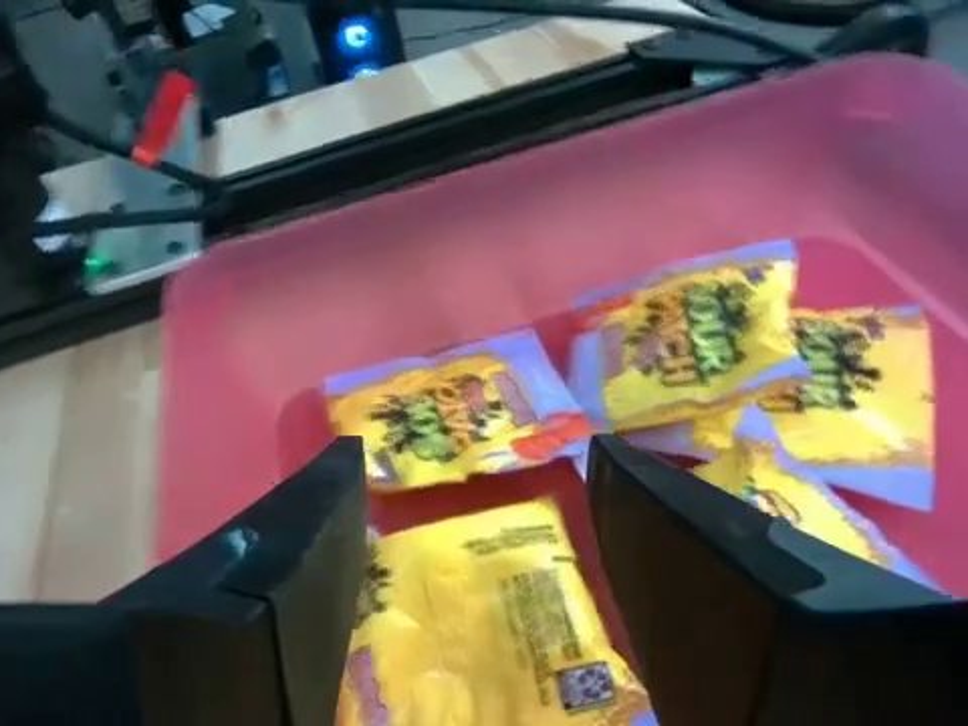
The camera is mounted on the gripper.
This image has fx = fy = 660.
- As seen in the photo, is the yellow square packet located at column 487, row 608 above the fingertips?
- no
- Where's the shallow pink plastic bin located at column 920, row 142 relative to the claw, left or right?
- right
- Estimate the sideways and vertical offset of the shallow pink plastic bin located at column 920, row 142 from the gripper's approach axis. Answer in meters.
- 0.150 m to the right / 0.048 m up
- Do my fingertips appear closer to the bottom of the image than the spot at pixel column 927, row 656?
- no
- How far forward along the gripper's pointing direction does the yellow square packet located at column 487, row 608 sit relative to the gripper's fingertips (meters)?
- 0.032 m
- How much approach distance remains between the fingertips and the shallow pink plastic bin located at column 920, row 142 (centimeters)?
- 12.9 cm
